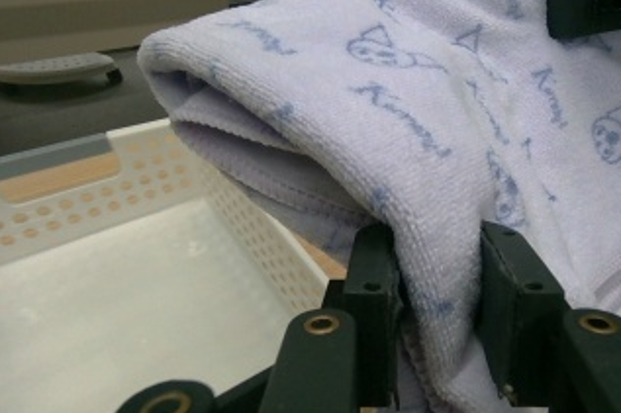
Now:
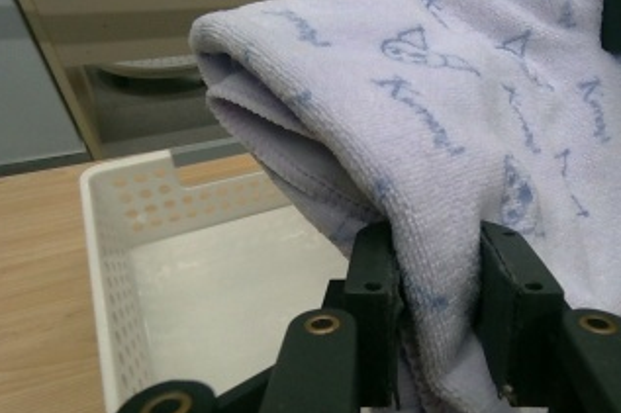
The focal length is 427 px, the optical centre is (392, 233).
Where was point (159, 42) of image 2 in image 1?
[41, 40]
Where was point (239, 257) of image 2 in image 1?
[110, 271]
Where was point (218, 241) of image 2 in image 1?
[85, 257]
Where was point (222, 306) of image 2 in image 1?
[87, 330]
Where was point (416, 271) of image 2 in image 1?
moved
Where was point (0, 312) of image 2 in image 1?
out of view
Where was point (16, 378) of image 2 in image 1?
out of view
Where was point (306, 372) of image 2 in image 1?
on the gripper
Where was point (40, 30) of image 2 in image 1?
out of view
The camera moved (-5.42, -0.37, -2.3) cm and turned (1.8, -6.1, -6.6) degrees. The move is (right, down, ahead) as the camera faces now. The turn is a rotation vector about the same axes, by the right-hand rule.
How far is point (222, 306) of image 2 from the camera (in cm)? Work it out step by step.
In image 1: (87, 330)
Lens distortion: small
With the camera's turn undone = (87, 330) rotated by (-1.8, 6.1, 6.6) degrees = (140, 306)
Shift in x = 140 - 222 = -82 px
Pixels from centre = 140 - 392 = -252 px
Depth = (focal length * move right - pixels from centre * move ahead) / shift = (427 * (-5.42) - (-252) * (-2.3)) / (-82) = (-2314.34 - 579.6) / (-82) = -2893.94 / (-82) = 35.3 cm
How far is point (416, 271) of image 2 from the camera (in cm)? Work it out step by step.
In image 1: it moved, so can't triangulate
Estimated depth ≈ 8.8 cm
